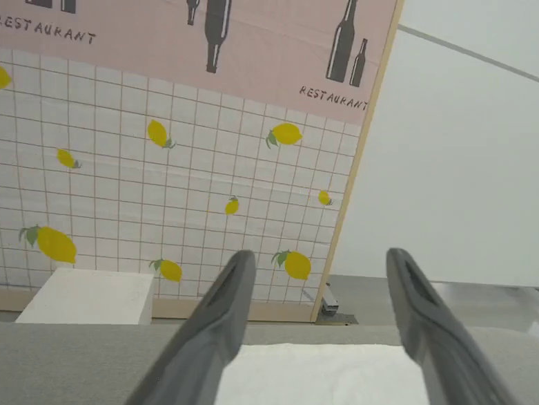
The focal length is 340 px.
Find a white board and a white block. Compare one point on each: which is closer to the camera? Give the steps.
White board: at (486, 156), depth ≈ 118.5 cm
White block: at (84, 296), depth ≈ 76.1 cm
Depths: 76.1 < 118.5
Closer: white block
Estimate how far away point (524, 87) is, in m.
1.109
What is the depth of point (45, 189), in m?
0.745
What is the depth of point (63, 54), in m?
0.647
